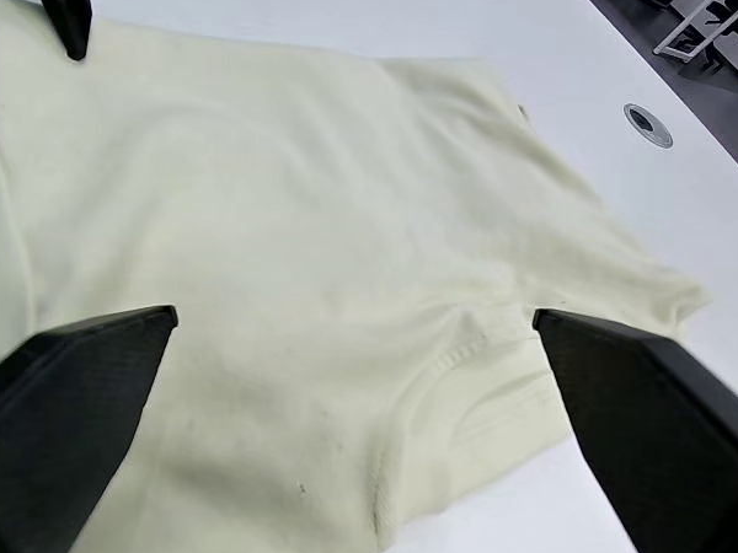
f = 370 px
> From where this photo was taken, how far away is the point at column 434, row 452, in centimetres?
14.3
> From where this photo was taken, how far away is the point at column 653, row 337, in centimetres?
6.8
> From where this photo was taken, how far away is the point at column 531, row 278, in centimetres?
21.8
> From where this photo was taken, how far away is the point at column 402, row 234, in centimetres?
19.9
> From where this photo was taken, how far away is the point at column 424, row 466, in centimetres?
13.9
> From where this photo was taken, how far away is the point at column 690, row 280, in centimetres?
26.3
